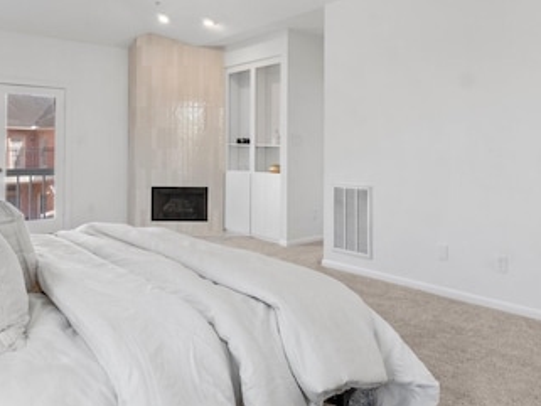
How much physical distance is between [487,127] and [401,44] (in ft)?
3.53

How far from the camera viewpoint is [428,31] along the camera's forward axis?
386cm

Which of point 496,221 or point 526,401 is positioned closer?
point 526,401

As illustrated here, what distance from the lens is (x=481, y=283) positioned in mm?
3664

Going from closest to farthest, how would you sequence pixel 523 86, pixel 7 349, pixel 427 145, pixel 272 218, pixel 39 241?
pixel 7 349
pixel 39 241
pixel 523 86
pixel 427 145
pixel 272 218

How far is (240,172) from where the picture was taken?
676cm

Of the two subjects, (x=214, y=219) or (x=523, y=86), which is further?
(x=214, y=219)

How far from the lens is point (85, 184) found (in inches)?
262

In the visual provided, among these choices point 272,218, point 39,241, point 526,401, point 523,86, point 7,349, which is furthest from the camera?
point 272,218

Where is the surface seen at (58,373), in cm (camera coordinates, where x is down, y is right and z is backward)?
(43, -54, -140)

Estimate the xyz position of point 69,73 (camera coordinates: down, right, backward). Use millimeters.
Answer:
(-1654, -2496, -6439)

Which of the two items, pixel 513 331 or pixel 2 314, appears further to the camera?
pixel 513 331

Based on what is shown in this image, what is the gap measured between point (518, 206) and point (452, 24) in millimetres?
1473

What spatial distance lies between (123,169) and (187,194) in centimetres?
95

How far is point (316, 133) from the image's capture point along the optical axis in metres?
6.14

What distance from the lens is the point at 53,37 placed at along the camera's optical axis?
6280mm

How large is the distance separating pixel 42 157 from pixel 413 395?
575 cm

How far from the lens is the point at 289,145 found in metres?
5.93

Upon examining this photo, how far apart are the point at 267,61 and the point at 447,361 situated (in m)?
4.52

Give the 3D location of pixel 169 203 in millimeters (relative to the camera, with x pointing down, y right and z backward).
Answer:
(-27, -1291, -6723)

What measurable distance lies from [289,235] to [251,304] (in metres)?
4.28

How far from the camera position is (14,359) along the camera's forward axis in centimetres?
146

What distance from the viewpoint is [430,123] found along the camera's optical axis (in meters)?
3.92
